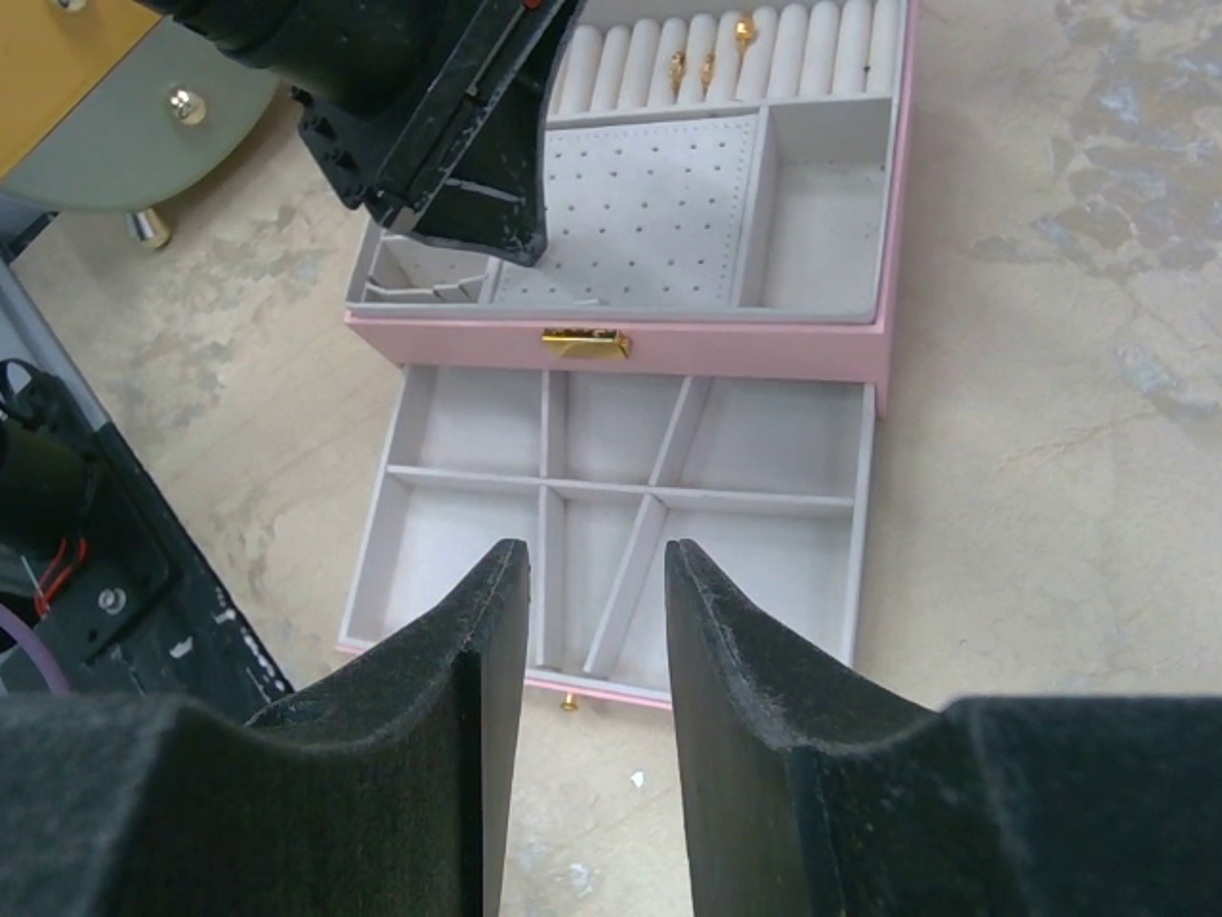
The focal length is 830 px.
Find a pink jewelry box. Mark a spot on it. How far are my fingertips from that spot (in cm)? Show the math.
Where the fingertips would meet: pixel (594, 556), depth ≈ 15.0 cm
Pink jewelry box: pixel (715, 277), depth ≈ 31.6 cm
Ahead = object depth - fingertip depth = 31.6 - 15.0 = 16.6 cm
Right of the fingertips ≈ 4.4 cm
Down from the fingertips ≈ -8.9 cm
Distance = √(ahead² + right² + down²) = √(16.6² + 4.4² + (-8.9)²) = 19.3 cm
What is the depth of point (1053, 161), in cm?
37.0
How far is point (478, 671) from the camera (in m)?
0.087
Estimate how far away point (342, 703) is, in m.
0.075
